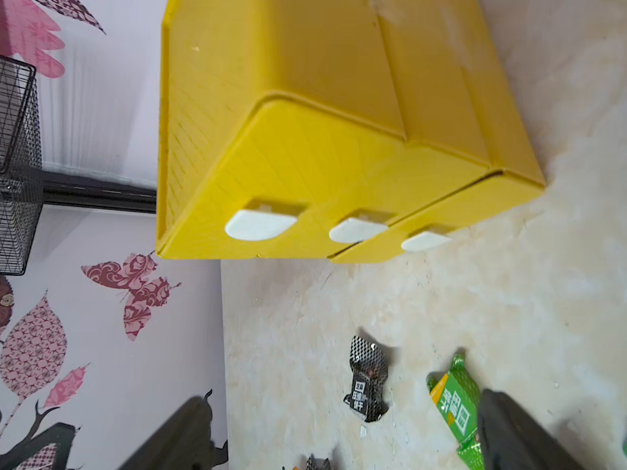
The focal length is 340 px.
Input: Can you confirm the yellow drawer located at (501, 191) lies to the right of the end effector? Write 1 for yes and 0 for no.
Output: 1
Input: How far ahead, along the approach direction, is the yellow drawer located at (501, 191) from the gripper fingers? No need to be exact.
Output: Around 15 centimetres
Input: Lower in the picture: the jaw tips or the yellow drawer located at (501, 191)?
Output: The jaw tips
